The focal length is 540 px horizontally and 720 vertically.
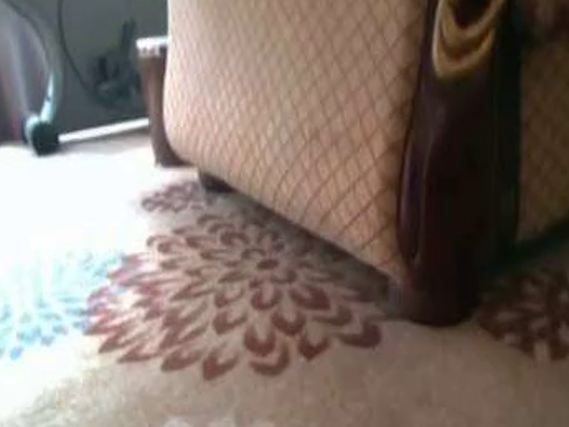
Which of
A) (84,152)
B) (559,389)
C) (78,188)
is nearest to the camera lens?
(559,389)

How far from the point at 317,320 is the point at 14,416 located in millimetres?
354

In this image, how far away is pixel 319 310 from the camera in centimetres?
71.1

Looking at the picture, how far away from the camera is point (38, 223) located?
4.031ft

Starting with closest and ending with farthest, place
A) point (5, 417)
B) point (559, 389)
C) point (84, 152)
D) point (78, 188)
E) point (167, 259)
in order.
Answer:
point (559, 389)
point (5, 417)
point (167, 259)
point (78, 188)
point (84, 152)

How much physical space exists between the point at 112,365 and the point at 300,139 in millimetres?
326

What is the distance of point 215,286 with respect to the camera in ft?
2.706

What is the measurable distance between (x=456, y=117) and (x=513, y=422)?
0.825 feet

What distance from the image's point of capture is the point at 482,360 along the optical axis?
56.2 centimetres

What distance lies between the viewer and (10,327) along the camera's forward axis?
0.812 metres

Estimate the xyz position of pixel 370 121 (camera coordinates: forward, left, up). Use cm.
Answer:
(61.1, -9.8, 7.8)

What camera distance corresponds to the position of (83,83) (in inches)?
80.47

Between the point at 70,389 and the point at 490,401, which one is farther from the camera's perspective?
the point at 70,389

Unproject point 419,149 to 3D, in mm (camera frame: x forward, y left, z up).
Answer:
(579, -148, 53)

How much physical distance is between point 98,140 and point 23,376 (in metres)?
1.340

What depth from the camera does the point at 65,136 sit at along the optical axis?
202.0 centimetres

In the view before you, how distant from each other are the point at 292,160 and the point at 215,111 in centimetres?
30.7

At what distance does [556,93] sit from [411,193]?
247 mm

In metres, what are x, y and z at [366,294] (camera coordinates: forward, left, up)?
(0.732, -0.115, -0.084)

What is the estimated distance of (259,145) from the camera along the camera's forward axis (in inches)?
34.15

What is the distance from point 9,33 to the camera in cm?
218.6

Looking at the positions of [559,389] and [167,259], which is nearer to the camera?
[559,389]

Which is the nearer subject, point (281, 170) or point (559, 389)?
point (559, 389)
